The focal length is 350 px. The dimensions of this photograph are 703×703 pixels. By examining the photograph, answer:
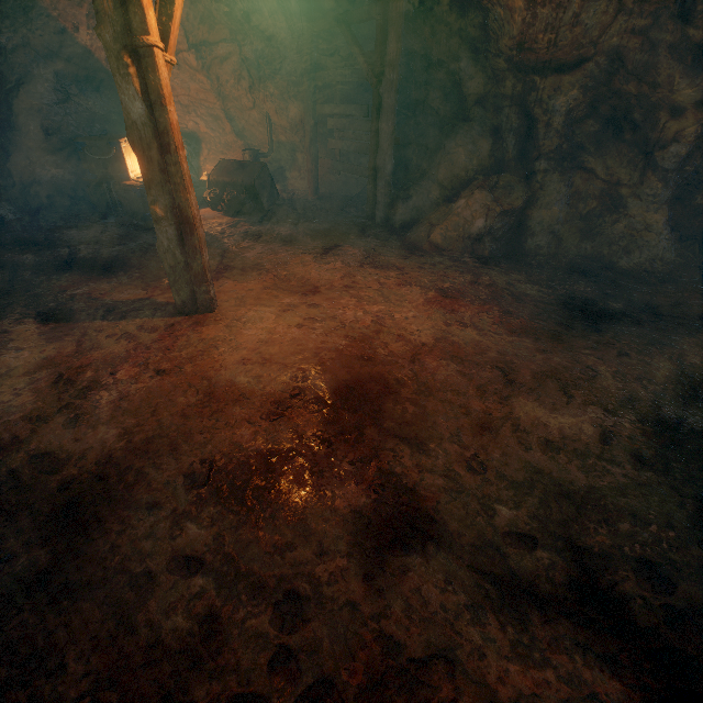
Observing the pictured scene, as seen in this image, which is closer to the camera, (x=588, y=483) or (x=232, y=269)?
(x=588, y=483)

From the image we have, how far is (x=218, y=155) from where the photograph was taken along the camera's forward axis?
1195 cm

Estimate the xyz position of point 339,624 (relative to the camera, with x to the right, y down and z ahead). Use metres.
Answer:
(-0.06, 1.46, 1.89)

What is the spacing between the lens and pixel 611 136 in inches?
282

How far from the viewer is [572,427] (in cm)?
320

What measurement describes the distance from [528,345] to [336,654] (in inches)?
150

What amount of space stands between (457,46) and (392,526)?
9495 millimetres

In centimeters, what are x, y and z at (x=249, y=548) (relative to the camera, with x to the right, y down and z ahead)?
(-65, 125, 223)

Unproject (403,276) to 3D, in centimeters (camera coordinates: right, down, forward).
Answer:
(92, -132, 618)

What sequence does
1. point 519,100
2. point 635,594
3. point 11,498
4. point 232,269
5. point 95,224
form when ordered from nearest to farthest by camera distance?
point 635,594 → point 11,498 → point 232,269 → point 519,100 → point 95,224

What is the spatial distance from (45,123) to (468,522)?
1335 centimetres

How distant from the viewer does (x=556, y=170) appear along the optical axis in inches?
281

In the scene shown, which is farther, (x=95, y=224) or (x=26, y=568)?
(x=95, y=224)

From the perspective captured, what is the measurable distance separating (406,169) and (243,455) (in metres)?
9.06

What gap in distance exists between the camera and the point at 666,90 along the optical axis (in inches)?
233

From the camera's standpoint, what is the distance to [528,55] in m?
6.10

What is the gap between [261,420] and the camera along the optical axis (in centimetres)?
325

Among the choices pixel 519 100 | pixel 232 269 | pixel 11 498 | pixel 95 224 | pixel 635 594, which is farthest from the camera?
pixel 95 224

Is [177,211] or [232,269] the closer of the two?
[177,211]

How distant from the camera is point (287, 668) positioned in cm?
175

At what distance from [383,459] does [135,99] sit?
4.31 meters

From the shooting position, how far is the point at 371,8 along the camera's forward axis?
7234mm

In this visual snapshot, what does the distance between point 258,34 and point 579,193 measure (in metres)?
9.87
